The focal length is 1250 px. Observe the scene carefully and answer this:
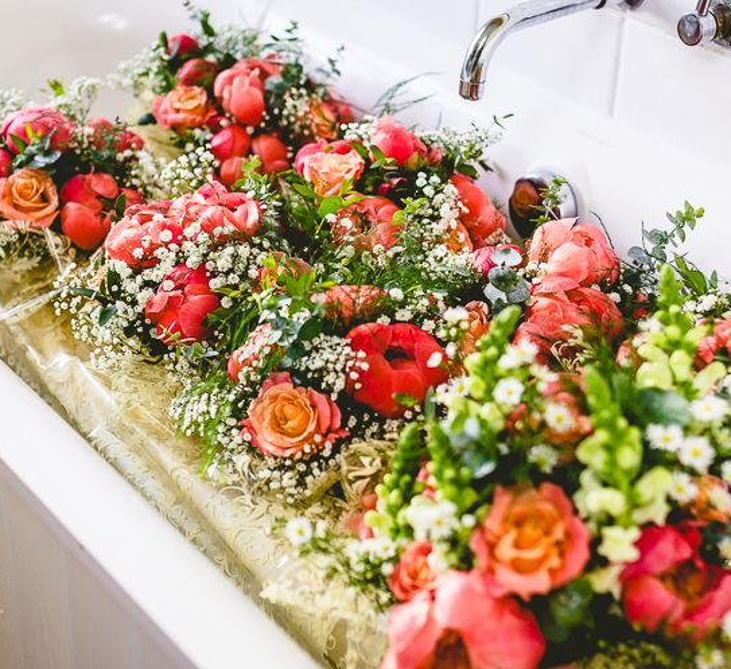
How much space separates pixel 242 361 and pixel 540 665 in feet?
1.41

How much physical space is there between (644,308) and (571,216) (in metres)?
0.35

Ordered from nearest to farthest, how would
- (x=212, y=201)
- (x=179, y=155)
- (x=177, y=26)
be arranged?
1. (x=212, y=201)
2. (x=179, y=155)
3. (x=177, y=26)

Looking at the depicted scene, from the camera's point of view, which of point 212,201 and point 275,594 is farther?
point 212,201

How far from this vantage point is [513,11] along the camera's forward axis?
4.76 ft

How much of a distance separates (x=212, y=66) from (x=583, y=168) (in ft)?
1.78

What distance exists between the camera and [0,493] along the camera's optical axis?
1.15 metres

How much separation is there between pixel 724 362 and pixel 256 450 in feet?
1.44

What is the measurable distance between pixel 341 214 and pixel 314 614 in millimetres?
525

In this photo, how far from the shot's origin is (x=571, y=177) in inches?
63.3

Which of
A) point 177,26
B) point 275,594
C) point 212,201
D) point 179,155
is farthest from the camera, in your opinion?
point 177,26

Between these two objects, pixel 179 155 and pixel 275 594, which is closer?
pixel 275 594

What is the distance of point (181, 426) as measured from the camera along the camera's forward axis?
1239 millimetres

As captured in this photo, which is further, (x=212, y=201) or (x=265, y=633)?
(x=212, y=201)

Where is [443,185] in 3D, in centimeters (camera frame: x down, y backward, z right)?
(-18, -149, 9)

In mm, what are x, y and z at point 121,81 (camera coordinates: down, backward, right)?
(-375, -1851, -361)

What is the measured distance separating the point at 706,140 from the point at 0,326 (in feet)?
2.87

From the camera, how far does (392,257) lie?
52.0 inches

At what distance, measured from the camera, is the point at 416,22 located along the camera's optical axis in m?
1.88

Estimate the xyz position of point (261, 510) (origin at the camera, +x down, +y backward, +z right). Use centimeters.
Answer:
(16, -116, -10)

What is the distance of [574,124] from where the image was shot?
1.62 metres

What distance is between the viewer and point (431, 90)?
1.74 meters

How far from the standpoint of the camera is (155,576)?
989mm
